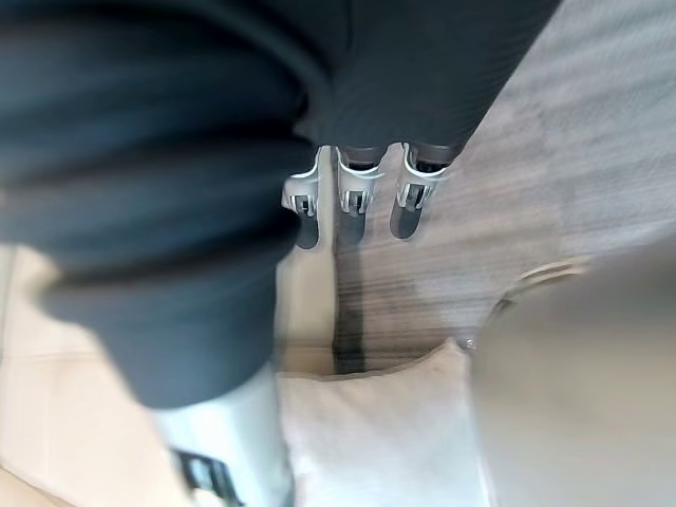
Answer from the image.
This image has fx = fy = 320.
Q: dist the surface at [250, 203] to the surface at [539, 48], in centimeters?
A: 71 cm
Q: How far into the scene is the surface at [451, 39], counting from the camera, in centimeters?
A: 6 cm
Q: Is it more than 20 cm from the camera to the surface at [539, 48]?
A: yes
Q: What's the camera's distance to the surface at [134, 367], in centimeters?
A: 6 cm
